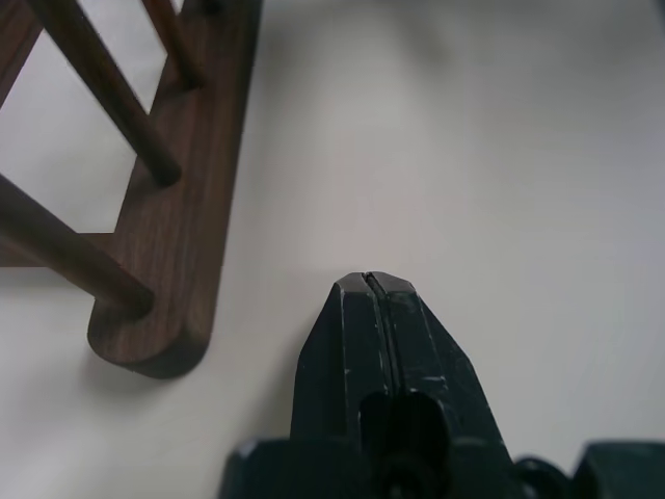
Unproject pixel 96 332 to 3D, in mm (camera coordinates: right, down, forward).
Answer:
(-56, 19, 96)

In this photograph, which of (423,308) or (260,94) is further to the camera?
(260,94)

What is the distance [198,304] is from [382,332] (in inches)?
2.14

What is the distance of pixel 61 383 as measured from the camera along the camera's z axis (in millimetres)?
105

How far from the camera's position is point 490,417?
60 mm

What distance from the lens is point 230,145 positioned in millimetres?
131

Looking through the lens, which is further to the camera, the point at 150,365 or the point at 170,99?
the point at 170,99

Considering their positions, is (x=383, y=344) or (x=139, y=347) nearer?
(x=383, y=344)

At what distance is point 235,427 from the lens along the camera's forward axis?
0.325 ft

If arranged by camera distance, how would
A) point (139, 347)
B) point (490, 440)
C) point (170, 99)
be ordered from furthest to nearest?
point (170, 99), point (139, 347), point (490, 440)

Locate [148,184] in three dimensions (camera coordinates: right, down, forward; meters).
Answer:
(-0.053, -0.019, 0.117)

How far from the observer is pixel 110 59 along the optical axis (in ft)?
0.28

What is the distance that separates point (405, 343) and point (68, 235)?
6.5 centimetres

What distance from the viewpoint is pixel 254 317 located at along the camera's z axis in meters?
0.11

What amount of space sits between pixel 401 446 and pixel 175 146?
0.342 ft

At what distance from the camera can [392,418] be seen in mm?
61

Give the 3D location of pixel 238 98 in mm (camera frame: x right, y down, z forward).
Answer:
(-32, -52, 139)

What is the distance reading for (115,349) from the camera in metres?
0.09

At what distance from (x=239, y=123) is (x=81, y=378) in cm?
9.0

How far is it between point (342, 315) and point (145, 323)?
52 millimetres

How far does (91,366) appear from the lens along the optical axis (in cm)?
10.7

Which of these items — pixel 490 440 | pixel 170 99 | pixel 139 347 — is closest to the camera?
pixel 490 440
